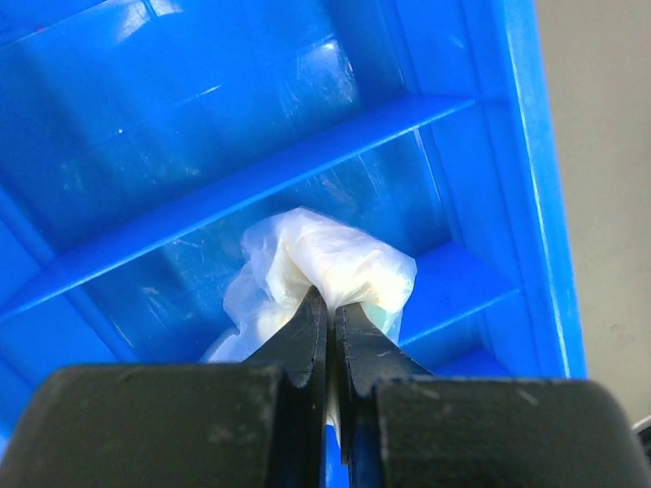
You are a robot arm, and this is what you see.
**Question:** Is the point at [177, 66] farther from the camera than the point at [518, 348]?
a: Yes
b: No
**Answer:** b

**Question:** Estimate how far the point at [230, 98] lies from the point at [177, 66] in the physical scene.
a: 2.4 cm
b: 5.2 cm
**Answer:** a

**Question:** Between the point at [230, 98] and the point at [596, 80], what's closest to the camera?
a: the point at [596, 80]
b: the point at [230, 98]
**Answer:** b

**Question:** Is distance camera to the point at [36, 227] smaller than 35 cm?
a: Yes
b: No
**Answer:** a

